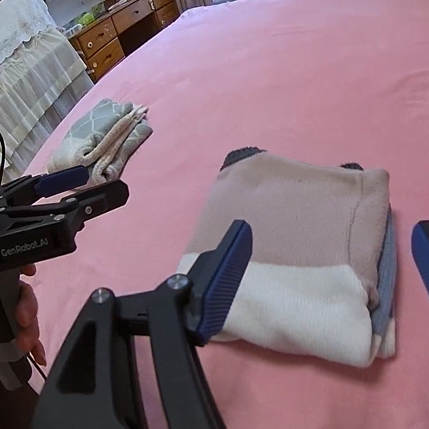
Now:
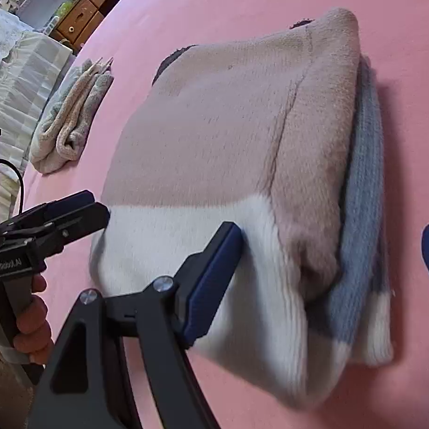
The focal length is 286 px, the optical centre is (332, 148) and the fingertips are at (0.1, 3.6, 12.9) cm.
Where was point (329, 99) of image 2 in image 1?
[375, 223]
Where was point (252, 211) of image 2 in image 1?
[344, 272]
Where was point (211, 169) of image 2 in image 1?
[306, 248]
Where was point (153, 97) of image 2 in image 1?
[234, 184]
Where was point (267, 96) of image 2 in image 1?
[335, 212]
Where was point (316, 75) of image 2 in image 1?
[367, 208]
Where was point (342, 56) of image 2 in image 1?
[382, 200]
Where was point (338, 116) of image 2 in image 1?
[379, 233]
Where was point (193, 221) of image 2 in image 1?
[296, 274]
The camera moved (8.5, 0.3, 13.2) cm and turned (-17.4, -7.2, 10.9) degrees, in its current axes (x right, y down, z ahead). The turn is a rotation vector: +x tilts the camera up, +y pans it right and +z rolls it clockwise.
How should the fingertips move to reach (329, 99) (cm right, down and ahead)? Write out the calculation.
Same point in image 1: (375, 223)
Lens distortion: small
Without the rotation = (375, 223) rotated by (17.4, 7.2, -10.9) degrees = (416, 123)
Disparity in x = 416 − 329 = 87 px
Pixels from centre = 416 − 332 = 84 px
Depth = (focal length × move right − pixels from centre × move ahead) ÷ disparity = (286 × 8.5 − 84 × 13.2) ÷ 87 = (2431 − 1108.8) ÷ 87 = 1322.2 ÷ 87 = 15.2 cm
Right of the camera = (x − centre x) × depth ÷ focal length = (329 − 332) × 15.2 ÷ 286 = -0.2 cm
Down from the camera = (y − centre y) × depth ÷ focal length = (99 − 148) × 15.2 ÷ 286 = -2.6 cm
Offset = (right, down, depth) − fingertips = (-0.2, -2.6, 15.2) − (0.1, 3.6, 12.9) = (-0.3, -6.2, 2.3) cm
Would closing now pinch that exact spot? no
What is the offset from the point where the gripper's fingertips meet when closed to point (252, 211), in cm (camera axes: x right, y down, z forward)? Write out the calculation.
Same point in image 1: (344, 272)
Lens distortion: small
Without the rotation = (344, 272) rotated by (17.4, 7.2, -10.9) degrees = (392, 172)
Disparity in x = 392 − 252 = 140 px
Pixels from centre = 392 − 332 = 60 px
Depth = (focal length × move right − pixels from centre × move ahead) ÷ disparity = (286 × 8.5 − 60 × 13.2) ÷ 140 = (2431 − 792) ÷ 140 = 1639 ÷ 140 = 11.7 cm
Right of the camera ≈ -3.4 cm
Down from the camera ≈ 2.7 cm
Offset = (right, down, depth) − fingertips = (-3.4, 2.7, 11.7) − (0.1, 3.6, 12.9) = (-3.5, -0.9, -1.2) cm
Would closing now pinch that exact spot? maybe
